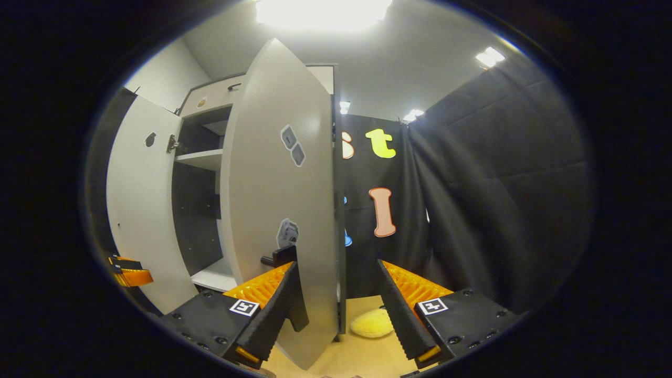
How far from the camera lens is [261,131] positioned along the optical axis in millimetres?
155

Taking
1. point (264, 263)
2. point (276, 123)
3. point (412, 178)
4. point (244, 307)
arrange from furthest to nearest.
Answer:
point (412, 178)
point (276, 123)
point (264, 263)
point (244, 307)

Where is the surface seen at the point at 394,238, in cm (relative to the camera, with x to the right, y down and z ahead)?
(33.5, 30.3, 90.2)

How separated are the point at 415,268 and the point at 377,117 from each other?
128.9cm

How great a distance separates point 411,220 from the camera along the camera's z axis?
944 mm

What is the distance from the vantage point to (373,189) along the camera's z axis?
90.9 centimetres

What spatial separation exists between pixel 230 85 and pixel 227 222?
497mm

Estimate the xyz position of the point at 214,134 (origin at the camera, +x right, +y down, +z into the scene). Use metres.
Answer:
(-0.490, -0.266, 0.500)

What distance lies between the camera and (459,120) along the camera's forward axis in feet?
2.107

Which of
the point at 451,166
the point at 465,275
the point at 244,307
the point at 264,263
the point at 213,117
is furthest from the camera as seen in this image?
the point at 451,166

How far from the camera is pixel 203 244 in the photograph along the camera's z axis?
18.37 inches

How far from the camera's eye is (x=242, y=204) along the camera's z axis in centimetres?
13.3

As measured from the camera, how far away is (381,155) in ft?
3.338

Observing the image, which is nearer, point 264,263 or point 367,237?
point 264,263

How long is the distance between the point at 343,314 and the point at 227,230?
1.345 ft

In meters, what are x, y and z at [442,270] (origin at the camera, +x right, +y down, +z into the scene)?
(0.620, 0.514, 0.741)

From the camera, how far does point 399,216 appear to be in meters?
0.938

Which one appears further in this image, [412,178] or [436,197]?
[412,178]

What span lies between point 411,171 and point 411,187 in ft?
0.400

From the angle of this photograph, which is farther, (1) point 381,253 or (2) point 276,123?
(1) point 381,253

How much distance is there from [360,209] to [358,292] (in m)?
0.546

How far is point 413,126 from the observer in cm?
107.2

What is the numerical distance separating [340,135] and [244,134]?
24.5cm
